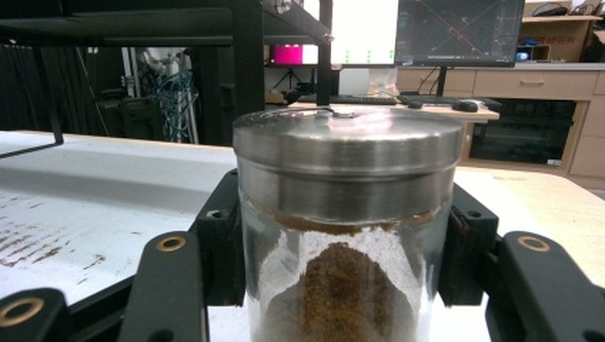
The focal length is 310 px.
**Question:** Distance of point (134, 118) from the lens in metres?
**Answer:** 1.90 m from the camera.

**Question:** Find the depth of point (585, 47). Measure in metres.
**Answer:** The depth is 2.11 m.

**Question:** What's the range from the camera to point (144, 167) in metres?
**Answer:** 0.36 m from the camera.

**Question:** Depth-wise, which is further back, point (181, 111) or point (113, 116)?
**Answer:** Looks like point (181, 111).

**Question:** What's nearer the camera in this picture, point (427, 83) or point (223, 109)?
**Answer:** Point (427, 83).

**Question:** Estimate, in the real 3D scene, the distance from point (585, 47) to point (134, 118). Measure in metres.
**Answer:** Just about 3.02 m.

